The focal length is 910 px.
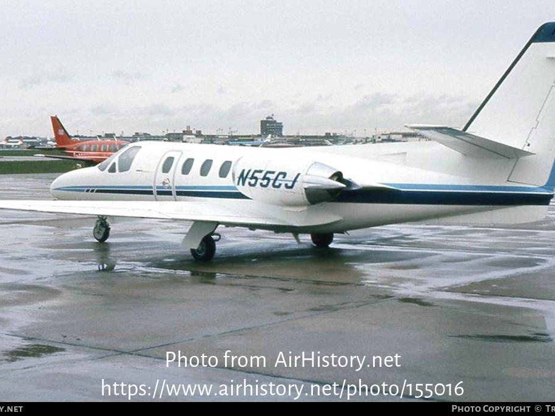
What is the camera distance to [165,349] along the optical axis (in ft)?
35.9

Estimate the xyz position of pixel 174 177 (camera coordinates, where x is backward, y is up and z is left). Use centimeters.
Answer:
(-2134, 72, 242)

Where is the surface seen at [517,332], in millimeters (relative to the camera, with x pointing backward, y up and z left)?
(-11856, -1635, -3151)

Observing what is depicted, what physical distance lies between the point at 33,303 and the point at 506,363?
295 inches

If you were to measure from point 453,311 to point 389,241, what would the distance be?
982 centimetres

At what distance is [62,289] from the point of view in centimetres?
1548

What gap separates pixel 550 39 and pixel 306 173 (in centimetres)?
545

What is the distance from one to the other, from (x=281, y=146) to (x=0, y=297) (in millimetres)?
50253

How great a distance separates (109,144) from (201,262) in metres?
49.1

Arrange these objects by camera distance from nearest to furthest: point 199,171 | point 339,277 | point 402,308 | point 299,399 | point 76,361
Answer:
point 299,399 → point 76,361 → point 402,308 → point 339,277 → point 199,171

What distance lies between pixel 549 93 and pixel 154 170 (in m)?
9.40

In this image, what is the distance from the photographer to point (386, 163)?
18.8m

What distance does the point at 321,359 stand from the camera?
34.0ft

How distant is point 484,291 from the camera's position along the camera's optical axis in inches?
597

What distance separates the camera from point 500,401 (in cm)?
855

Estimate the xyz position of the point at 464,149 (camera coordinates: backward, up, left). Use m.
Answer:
(-17.31, 1.12, -3.58)

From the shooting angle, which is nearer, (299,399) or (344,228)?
(299,399)

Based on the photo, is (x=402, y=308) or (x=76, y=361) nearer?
(x=76, y=361)

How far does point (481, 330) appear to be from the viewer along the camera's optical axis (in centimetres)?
1198

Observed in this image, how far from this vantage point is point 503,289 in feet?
50.4

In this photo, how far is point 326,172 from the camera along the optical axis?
18.4 metres

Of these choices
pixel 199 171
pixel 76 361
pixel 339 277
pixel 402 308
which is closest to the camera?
pixel 76 361
